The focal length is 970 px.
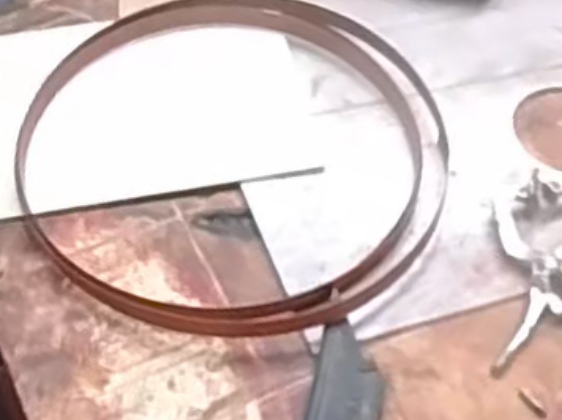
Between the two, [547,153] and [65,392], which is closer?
[65,392]

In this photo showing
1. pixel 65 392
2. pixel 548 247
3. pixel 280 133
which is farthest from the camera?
pixel 280 133

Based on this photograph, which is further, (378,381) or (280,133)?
(280,133)

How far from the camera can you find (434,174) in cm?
84.3

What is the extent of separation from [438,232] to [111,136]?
0.981ft

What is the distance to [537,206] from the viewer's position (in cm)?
80.5

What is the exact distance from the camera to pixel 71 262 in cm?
78.0

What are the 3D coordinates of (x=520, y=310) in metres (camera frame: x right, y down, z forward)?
(0.191, 0.080, 0.766)

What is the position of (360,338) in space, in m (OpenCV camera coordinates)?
(0.062, 0.100, 0.745)

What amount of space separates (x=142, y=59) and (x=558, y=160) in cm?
39.8

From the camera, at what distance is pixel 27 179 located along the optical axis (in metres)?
0.822

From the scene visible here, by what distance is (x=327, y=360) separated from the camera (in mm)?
723

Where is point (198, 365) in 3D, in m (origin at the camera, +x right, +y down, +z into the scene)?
(-0.063, 0.118, 0.733)

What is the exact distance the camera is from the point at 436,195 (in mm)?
831

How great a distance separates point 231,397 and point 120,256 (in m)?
0.159

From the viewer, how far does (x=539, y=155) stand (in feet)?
2.906

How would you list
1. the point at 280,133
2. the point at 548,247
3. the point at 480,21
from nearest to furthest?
the point at 548,247 < the point at 280,133 < the point at 480,21

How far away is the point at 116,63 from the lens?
0.915 m

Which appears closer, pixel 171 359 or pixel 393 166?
pixel 171 359

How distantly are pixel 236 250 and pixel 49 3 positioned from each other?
1.176 feet

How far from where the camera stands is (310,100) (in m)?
0.912

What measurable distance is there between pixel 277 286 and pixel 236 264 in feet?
0.138

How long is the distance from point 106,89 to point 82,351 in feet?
0.883
